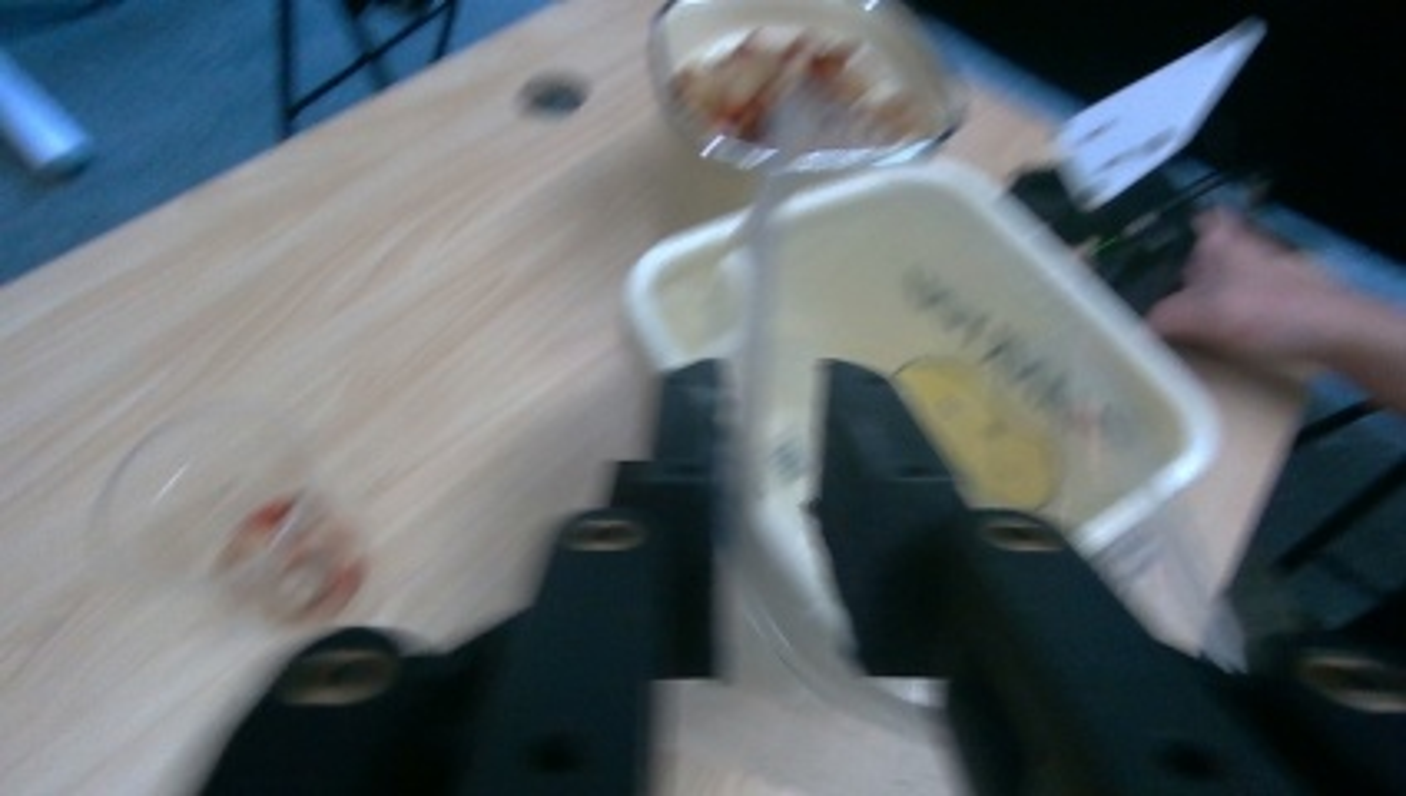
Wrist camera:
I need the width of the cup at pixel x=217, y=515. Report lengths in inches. roughly 3.5 in
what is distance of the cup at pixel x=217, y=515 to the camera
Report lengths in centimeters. The depth is 34.1 cm.
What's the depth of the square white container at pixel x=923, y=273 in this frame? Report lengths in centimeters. It's 32.0 cm away.
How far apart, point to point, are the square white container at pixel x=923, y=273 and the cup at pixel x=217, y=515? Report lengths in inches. Roughly 13.7 in.
